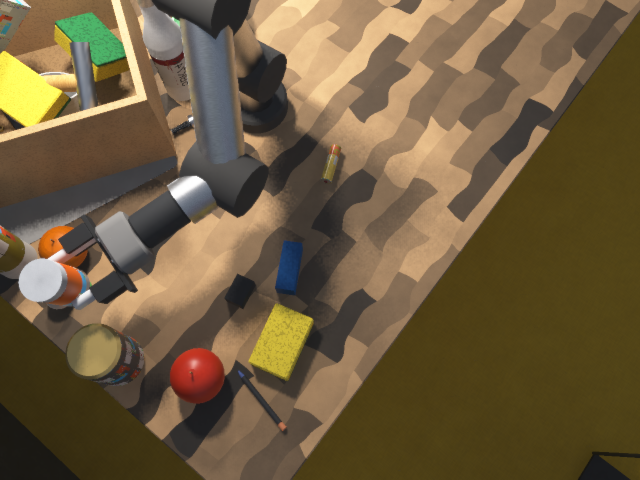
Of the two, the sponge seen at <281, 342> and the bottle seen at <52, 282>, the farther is the sponge.
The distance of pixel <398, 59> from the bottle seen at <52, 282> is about 685 millimeters.
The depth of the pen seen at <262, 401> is 834 millimeters.
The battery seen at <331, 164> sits 945 millimeters from the camera.
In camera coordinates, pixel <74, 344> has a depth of 762 millimeters.
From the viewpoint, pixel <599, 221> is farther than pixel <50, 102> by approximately 926 millimeters.
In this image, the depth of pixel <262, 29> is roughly 1056 millimeters.
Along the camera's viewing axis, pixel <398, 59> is 1031 millimeters out.
